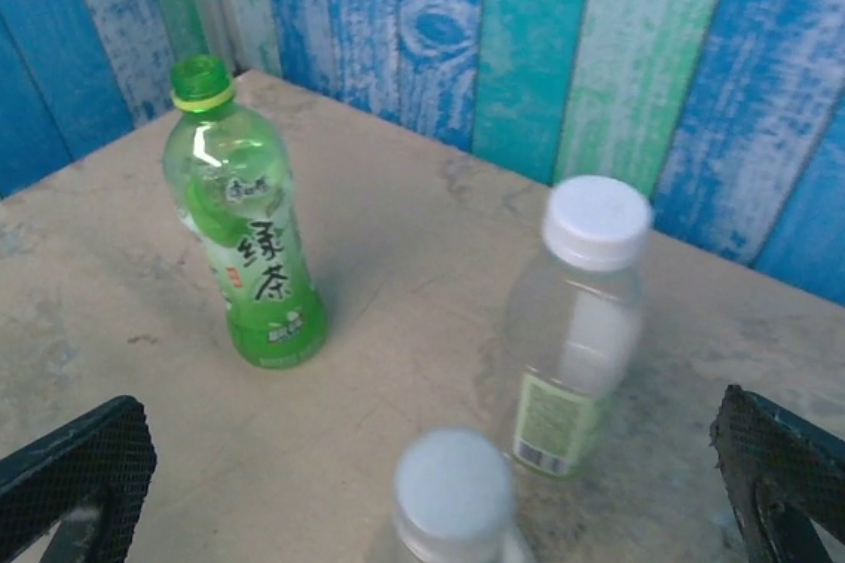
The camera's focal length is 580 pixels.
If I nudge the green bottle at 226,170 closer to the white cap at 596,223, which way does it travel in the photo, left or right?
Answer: right
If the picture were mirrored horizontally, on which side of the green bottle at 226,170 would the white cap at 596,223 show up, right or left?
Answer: left
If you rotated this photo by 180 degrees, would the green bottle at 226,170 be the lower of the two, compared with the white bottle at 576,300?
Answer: yes
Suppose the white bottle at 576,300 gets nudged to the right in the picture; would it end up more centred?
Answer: no
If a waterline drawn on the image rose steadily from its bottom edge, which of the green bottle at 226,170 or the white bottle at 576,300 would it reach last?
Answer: the green bottle
